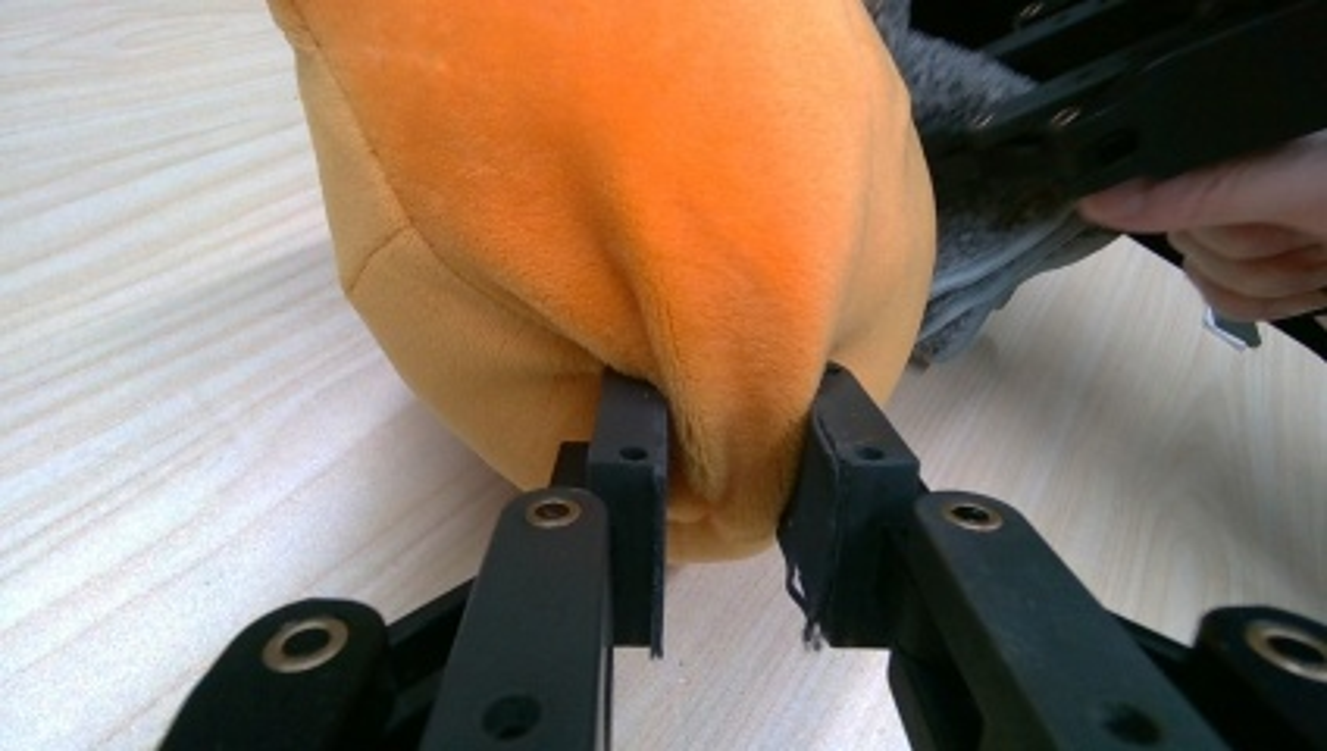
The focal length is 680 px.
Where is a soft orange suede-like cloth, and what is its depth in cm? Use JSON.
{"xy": [627, 186], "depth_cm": 8.1}
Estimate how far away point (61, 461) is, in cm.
13.9
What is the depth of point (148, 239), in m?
0.180
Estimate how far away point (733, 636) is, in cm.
15.7
